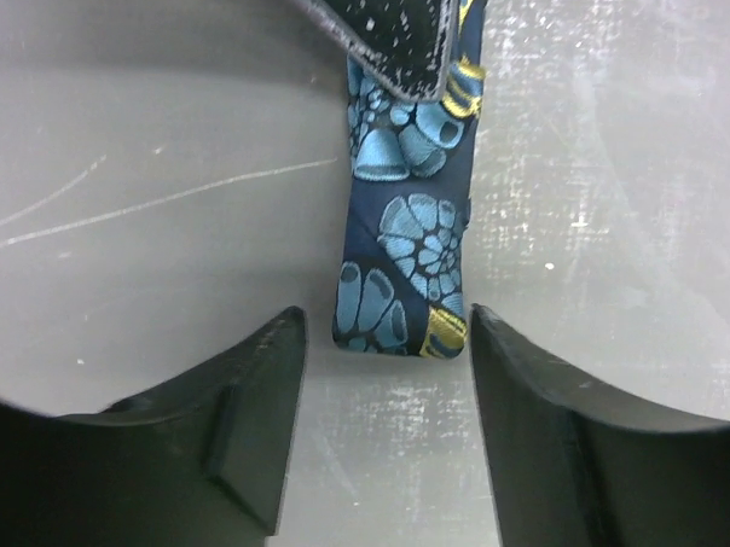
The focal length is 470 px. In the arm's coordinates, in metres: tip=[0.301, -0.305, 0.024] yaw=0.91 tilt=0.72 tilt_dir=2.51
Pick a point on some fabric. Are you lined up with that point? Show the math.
Fabric: at (399, 292)
Going straight down, the gripper lands at: (386, 318)
Offset right in the picture ≈ 0.004 m
Offset up in the picture ≈ 0.011 m
Picture right, in the arm's axes = (cos(yaw), sin(yaw)) = (cos(0.91), sin(0.91)) = (0.614, 0.790)
Picture up, in the arm's axes = (-sin(yaw), cos(yaw)) = (-0.790, 0.614)
Move = offset right × picture right + offset up × picture up = 0.004 × (0.614, 0.790) + 0.011 × (-0.790, 0.614) = (-0.006, 0.010) m
Goal = tip + move = (0.301, -0.305) + (-0.006, 0.010) = (0.295, -0.295) m
Distance to move = √((-0.006)² + 0.010²) = 0.012 m
Lined up (within 0.02 m)? 0.012 < 0.02, so yes
